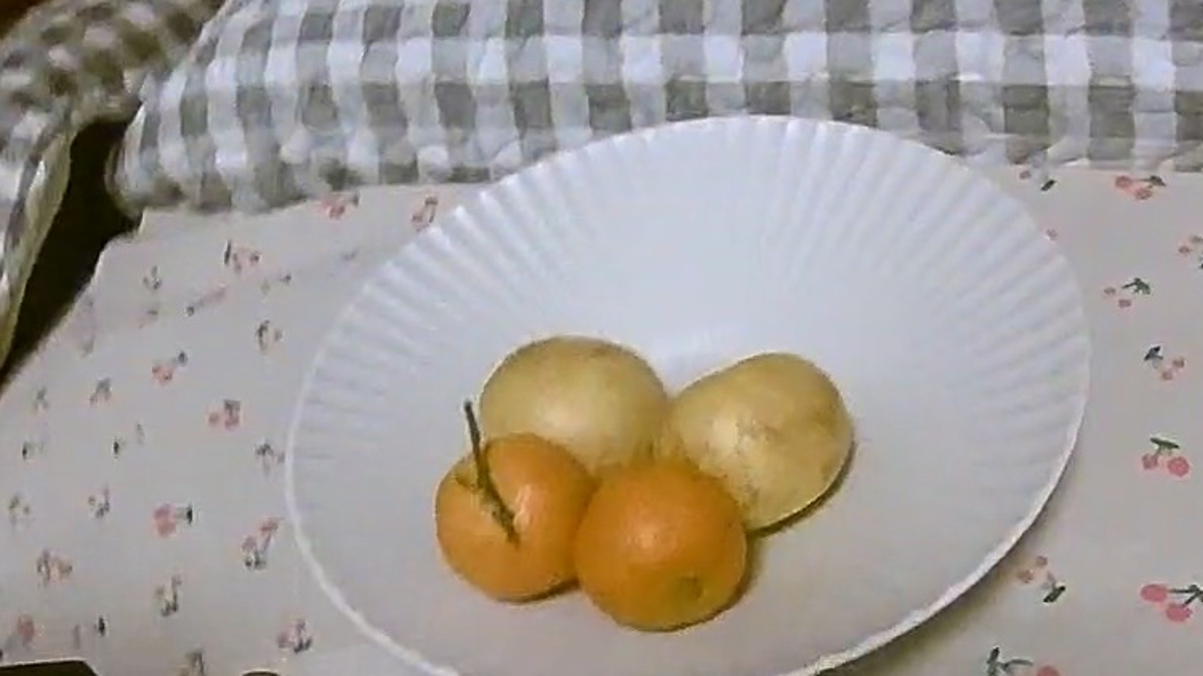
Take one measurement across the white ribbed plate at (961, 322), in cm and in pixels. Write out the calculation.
Actual span ≈ 20.8 cm
Edge pixels: (290, 524), (1083, 310)
Span in the image = √((1083 − 290)² + (524 − 310)²) = 821 px
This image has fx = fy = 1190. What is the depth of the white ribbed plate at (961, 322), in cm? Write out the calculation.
Distance = focal length × actual span / span in the image = 1190 × 20.8 / 821 = 30.1 cm
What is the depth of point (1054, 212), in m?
0.360
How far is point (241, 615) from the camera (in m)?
0.341
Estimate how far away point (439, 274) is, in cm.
36.6
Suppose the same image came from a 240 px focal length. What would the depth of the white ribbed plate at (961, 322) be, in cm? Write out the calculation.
Distance = focal length × actual span / span in the image = 240 × 20.8 / 821 = 6.1 cm
